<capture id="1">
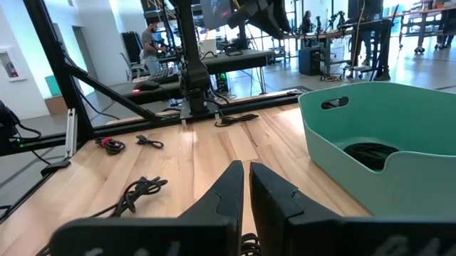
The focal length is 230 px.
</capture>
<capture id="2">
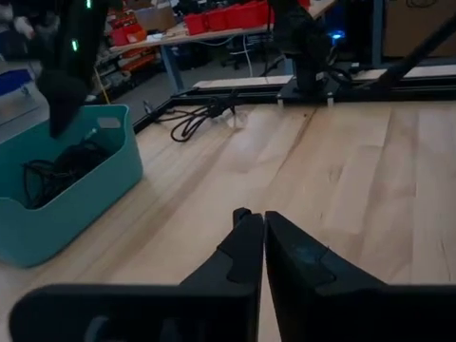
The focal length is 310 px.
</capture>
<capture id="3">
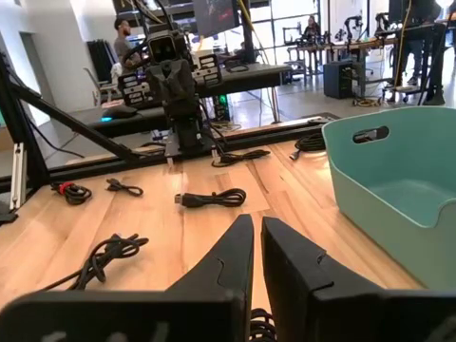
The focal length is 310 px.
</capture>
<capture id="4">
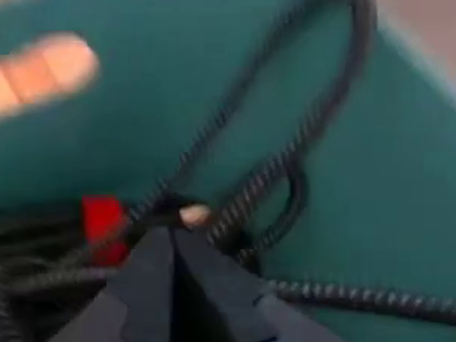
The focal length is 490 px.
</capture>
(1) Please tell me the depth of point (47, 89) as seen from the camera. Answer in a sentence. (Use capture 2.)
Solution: That's 14.7 in.
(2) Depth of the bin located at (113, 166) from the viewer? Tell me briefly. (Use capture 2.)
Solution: Estimated at 19.1 in.
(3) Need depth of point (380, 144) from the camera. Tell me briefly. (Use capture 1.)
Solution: Depth: 17.4 in.
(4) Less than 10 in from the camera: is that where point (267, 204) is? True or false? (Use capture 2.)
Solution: False.
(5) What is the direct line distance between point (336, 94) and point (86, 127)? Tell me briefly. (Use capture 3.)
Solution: About 183.9 in apart.
